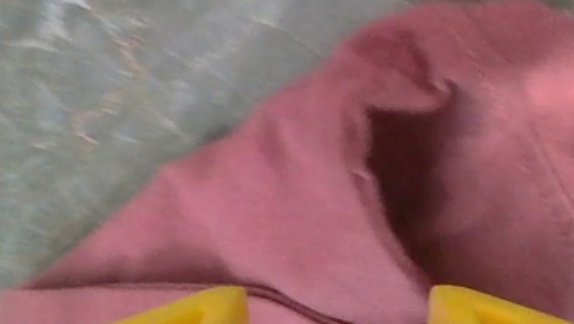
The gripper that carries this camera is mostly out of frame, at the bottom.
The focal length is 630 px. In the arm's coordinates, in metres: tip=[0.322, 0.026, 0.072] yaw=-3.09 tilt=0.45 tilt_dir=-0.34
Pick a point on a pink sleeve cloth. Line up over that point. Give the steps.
Pink sleeve cloth: at (447, 151)
Going straight down, the gripper lands at: (428, 185)
Error right in the picture ≈ 0.003 m
Error up in the picture ≈ 0.009 m
Picture right, in the arm's axes = (cos(yaw), sin(yaw)) = (cos(-3.09), sin(-3.09)) = (-0.999, -0.052)
Picture up, in the arm's axes = (-sin(yaw), cos(yaw)) = (0.052, -0.999)
Move = error right × picture right + error up × picture up = 0.003 × (-0.999, -0.052) + 0.009 × (0.052, -0.999) = (-0.003, -0.009) m
Goal = tip + move = (0.322, 0.026) + (-0.003, -0.009) = (0.319, 0.017) m
Distance to move = √((-0.003)² + (-0.009)²) = 0.009 m
Lined up before moving (within 0.02 m)? 0.009 < 0.02, so yes
